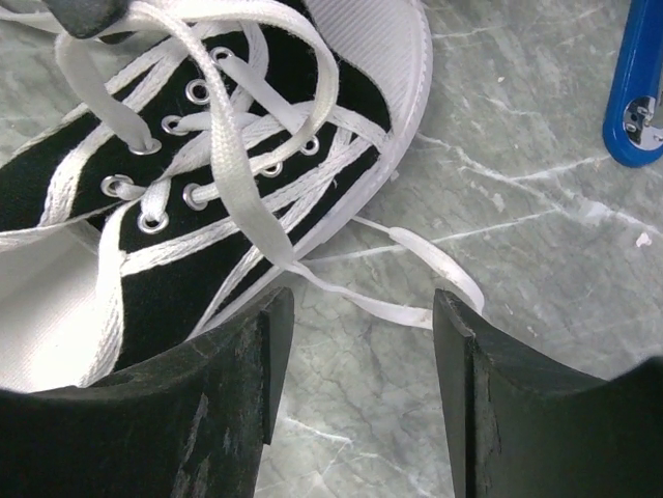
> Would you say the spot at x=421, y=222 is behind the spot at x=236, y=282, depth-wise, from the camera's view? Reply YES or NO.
YES
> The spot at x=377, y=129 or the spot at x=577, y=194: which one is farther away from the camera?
the spot at x=577, y=194
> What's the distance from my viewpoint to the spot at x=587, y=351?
around 0.219 m
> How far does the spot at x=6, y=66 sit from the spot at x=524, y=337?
around 0.258 m
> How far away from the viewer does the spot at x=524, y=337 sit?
around 0.216 m
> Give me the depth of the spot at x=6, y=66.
around 0.196 m
